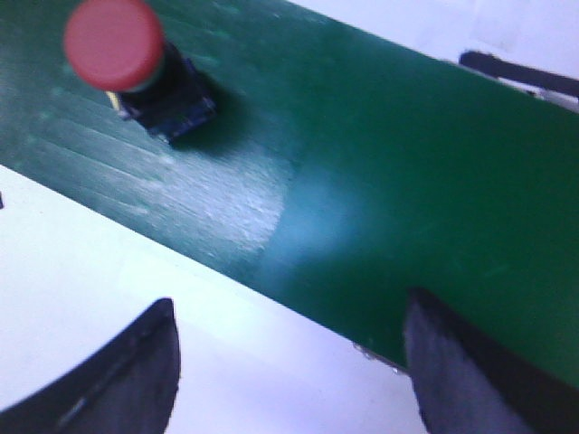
<question>In this picture, how far from the camera is point (510, 308)? Report lengths in centimeters.</question>
<answer>~21.8 cm</answer>
<question>Depth to point (317, 257), please. Report lengths in centimeters.</question>
<answer>~22.8 cm</answer>
<question>Which one is closer up, point (258, 79) or point (93, 274)?</question>
<answer>Point (258, 79)</answer>
<question>Depth reading at point (242, 30)? Report lengths in centimeters.</question>
<answer>~24.4 cm</answer>
<question>Work out how far point (236, 339) is from the camera's viewpoint. Report lengths in centimeters.</question>
<answer>~29.6 cm</answer>
<question>depth of point (521, 398)
Report lengths in centimeters.</question>
<answer>~6.7 cm</answer>
